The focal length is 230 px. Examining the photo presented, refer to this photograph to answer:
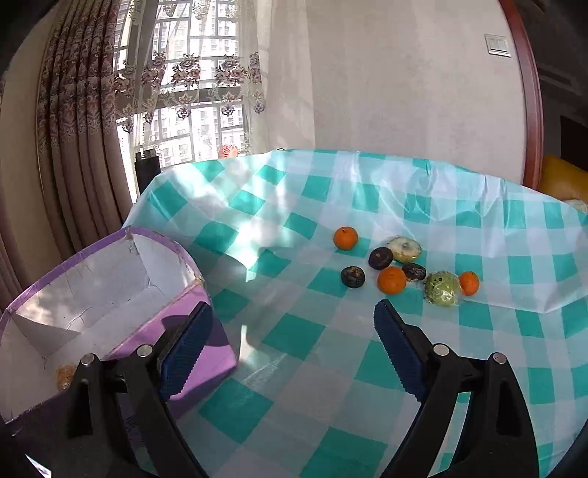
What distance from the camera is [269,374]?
21.1 centimetres

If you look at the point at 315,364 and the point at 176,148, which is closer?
the point at 315,364

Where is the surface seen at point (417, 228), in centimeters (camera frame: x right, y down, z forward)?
(23.9, -3.0, 39.8)

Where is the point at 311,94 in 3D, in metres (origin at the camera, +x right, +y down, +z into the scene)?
(0.065, -0.604, 0.775)

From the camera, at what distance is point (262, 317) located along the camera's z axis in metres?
0.289

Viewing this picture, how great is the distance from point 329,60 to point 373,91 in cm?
23.8

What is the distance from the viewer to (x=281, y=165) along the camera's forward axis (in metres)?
0.529

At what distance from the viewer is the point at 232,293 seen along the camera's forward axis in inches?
13.20

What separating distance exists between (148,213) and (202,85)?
955 millimetres

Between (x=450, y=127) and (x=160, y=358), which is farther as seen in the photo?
(x=450, y=127)

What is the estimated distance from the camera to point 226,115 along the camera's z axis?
1.013 metres

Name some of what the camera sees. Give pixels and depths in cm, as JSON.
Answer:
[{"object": "wrapped green fruit", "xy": [443, 288], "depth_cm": 25.9}, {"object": "teal-and-white checked cloth", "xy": [331, 206], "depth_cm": 47.2}]

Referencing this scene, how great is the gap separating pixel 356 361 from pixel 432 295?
0.474ft

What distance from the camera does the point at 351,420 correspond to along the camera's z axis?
0.156 meters

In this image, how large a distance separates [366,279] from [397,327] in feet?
0.890

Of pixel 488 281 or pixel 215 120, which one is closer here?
pixel 488 281

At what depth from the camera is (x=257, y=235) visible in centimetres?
39.5

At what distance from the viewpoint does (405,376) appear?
69 mm
